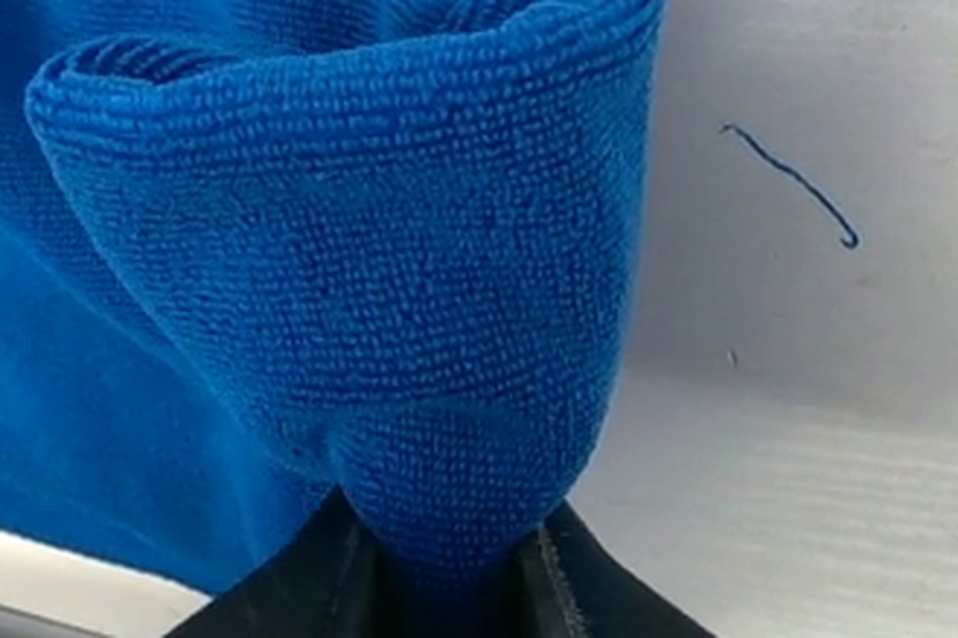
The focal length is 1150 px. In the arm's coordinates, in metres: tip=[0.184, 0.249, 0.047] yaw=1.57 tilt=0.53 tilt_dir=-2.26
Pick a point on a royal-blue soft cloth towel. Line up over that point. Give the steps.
Royal-blue soft cloth towel: at (117, 138)
Where the gripper would land: (557, 346)
Gap right in the image ≈ -0.016 m
Gap up in the image ≈ 0.057 m
Image right, in the arm's axes = (cos(yaw), sin(yaw)) = (cos(1.57), sin(1.57)) = (0.001, 1.000)
Image up, in the arm's axes = (-sin(yaw), cos(yaw)) = (-1.000, 0.001)
Move = gap right * image right + gap up * image up = -0.016 * (0.001, 1.000) + 0.057 * (-1.000, 0.001) = (-0.057, -0.016) m
Goal = tip + move = (0.184, 0.249) + (-0.057, -0.016) = (0.127, 0.233) m
Length of the move = sqrt((-0.057)^2 + (-0.016)^2) = 0.059 m
Lined up to begin with (within 0.02 m)? 0.059 >= 0.02, so no
